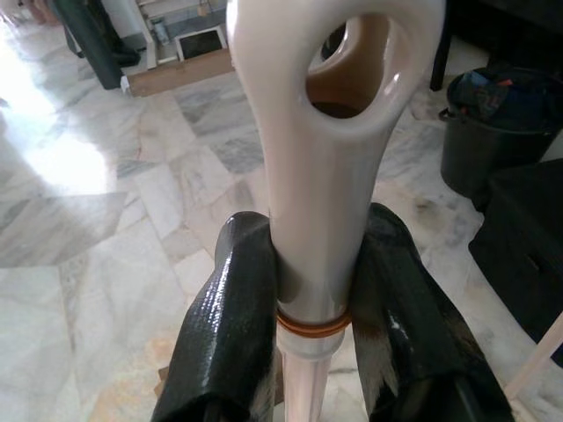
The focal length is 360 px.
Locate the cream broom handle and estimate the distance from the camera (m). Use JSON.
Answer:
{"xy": [330, 175], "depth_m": 0.063}

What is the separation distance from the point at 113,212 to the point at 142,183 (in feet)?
0.472

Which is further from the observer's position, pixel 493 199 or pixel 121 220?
pixel 121 220

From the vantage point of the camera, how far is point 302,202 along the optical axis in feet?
0.221

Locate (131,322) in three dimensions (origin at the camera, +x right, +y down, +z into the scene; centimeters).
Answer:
(-40.3, 29.4, 92.7)

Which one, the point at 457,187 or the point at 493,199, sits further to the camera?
the point at 457,187

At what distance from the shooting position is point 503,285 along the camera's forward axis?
82.5cm

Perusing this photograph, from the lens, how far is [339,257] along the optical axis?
77mm

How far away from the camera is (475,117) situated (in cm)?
88.7

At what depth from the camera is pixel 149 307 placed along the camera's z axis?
0.949 meters

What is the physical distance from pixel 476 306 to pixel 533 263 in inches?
6.91

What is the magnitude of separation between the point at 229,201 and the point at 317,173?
1.108 m

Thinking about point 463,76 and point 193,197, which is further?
point 193,197

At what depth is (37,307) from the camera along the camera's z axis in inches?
39.37

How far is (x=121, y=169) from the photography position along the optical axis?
4.430ft

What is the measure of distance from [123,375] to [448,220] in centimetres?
92.0

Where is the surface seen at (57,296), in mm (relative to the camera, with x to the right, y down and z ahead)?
(-651, 249, 1012)

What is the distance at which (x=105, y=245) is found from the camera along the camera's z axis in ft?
3.644
